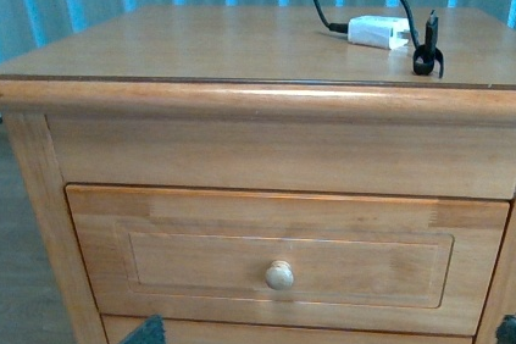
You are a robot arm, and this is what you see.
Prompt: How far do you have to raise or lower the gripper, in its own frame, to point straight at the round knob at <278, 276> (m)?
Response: down: 0.182 metres

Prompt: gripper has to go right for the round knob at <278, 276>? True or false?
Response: false

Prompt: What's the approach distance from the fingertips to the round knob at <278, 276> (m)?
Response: approx. 0.261 metres

